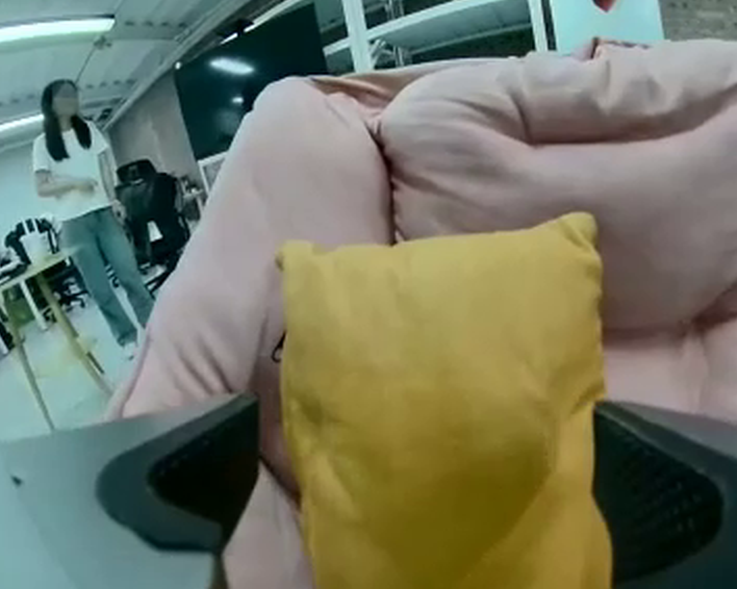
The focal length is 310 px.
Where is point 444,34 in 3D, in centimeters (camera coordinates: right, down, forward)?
(41.8, -159.5, 149.3)

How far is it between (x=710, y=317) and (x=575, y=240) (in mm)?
131

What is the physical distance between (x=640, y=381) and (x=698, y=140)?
0.16 m

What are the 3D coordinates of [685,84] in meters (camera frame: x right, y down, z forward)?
(0.197, -0.129, 0.108)

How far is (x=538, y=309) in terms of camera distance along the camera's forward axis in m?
0.13

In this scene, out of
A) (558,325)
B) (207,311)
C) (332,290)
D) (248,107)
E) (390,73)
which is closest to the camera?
(558,325)

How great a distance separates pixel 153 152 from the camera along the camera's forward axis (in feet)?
12.36

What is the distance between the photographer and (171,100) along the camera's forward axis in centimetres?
326.3

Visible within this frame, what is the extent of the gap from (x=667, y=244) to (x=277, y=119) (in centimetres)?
29.4

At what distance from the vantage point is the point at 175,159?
3641mm

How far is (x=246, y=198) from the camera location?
0.699ft

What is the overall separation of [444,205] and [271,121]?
155 mm

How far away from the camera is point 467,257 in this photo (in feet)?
0.47

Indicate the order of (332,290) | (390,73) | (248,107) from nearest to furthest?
(332,290) < (390,73) < (248,107)

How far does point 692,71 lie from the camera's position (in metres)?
0.11

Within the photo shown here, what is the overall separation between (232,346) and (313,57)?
1918 mm

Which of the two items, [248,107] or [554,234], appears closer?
[554,234]

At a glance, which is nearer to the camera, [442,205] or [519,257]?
[519,257]

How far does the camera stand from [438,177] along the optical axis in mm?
204

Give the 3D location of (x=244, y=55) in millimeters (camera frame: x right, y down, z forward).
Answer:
(-836, -1460, 1606)

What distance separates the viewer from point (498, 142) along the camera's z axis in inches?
6.95

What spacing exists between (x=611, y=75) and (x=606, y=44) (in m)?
0.07

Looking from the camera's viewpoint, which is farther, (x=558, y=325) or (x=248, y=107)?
(x=248, y=107)
